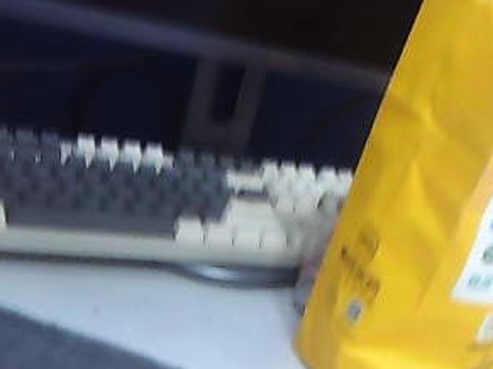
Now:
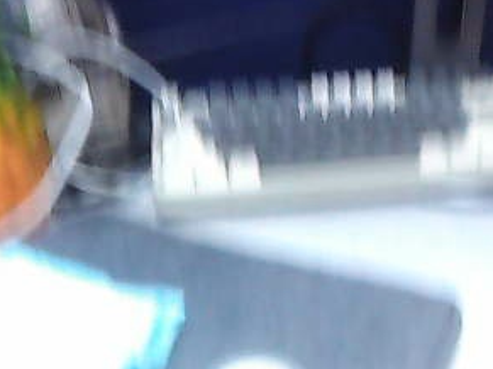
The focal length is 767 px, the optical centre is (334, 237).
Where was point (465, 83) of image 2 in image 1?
[230, 160]
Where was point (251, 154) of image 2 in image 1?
[0, 192]
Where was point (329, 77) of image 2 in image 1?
[97, 128]
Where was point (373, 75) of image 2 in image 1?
[143, 135]
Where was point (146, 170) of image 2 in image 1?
out of view
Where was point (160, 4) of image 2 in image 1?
out of view
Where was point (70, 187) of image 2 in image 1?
out of view
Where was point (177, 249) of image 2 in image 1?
out of view
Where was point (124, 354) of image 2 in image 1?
out of view
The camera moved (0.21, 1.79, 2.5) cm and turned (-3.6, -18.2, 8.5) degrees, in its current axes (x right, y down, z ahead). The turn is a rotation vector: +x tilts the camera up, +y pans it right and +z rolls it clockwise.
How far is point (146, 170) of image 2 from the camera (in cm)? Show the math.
Same point in image 1: out of view, so can't triangulate
Depth by eye ≈ 57.8 cm
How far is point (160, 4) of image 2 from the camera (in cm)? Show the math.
Same point in image 1: out of view, so can't triangulate
Depth by eye ≈ 62.9 cm
